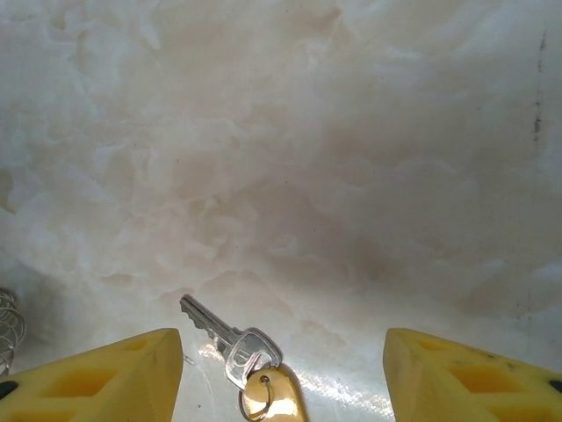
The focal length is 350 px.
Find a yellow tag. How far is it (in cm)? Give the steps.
Position in the image: (285, 409)
Endpoints: (243, 395), (299, 395)
Size in the image = 299 - 243 = 56 px
True size ≈ 2.3 cm
Distance from the camera = focal length * true size / size in the image = 350 * 2.3 / 56 = 14.4 cm
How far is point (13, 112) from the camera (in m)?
0.20
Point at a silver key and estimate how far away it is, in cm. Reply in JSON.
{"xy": [248, 352], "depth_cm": 14.3}
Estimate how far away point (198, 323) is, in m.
0.15
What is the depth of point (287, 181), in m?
0.14
